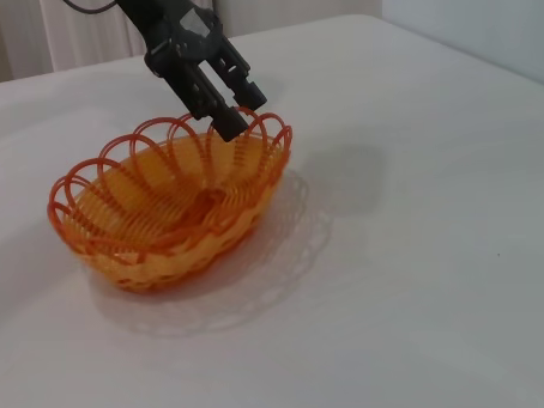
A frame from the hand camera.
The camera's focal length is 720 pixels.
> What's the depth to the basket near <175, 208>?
roughly 45.4 centimetres
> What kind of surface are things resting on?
They are on a plain white surface.
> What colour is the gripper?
Black
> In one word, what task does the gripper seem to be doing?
Grasping
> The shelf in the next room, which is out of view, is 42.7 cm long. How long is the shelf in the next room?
42.7 cm
